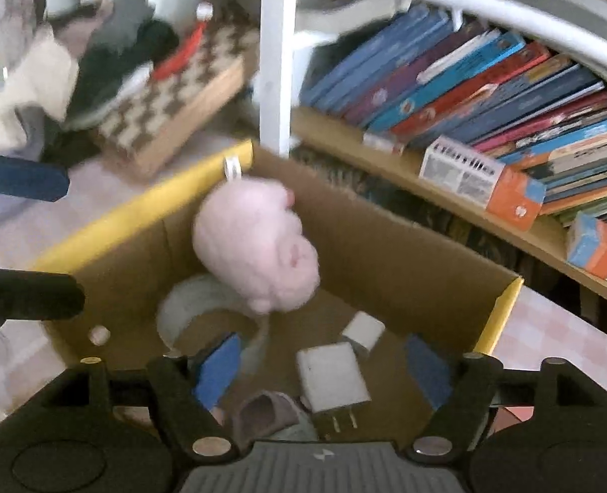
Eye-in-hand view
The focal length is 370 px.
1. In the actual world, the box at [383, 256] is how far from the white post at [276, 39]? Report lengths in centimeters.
30.3 centimeters
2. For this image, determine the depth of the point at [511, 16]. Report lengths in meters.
0.219 meters
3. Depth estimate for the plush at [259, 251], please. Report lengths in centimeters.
23.7 centimeters
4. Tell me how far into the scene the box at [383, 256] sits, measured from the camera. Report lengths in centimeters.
26.4 centimeters
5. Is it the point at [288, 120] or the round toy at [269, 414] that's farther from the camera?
the point at [288, 120]
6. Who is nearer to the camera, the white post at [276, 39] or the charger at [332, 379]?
the charger
